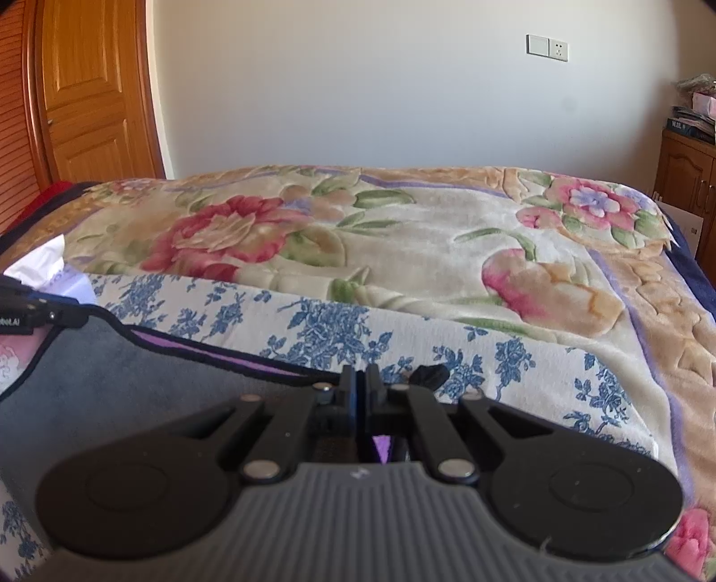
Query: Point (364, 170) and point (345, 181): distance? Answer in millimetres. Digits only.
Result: 55
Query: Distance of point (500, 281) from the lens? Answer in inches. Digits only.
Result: 12.5
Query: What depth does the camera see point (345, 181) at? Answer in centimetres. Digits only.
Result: 57.7
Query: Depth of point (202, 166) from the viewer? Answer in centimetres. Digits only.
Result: 156.4
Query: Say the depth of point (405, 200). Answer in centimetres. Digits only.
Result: 50.7
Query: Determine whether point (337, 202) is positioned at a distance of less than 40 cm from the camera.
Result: nope
